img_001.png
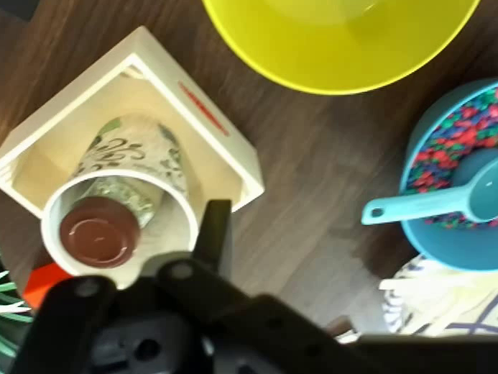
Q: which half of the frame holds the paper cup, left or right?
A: Left.
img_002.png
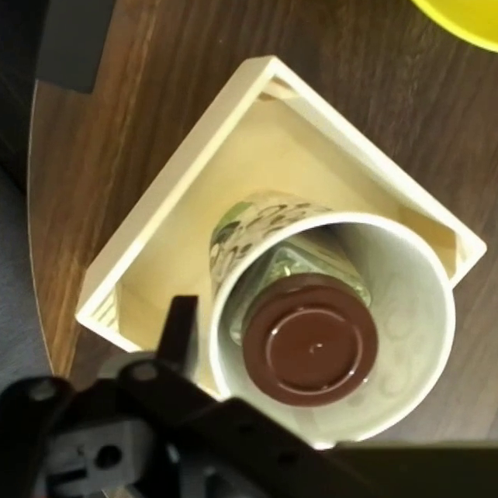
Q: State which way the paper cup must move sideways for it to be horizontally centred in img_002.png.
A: Left.
